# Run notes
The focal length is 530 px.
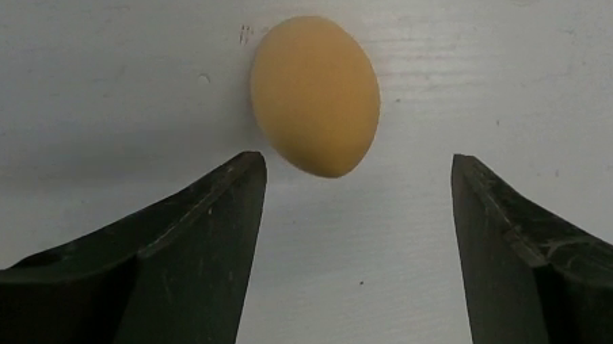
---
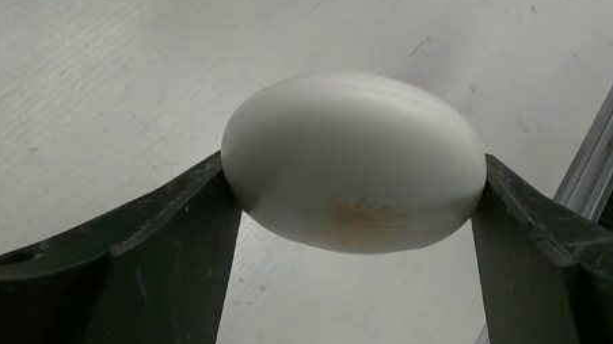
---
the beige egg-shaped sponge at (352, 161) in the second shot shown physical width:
53 mm
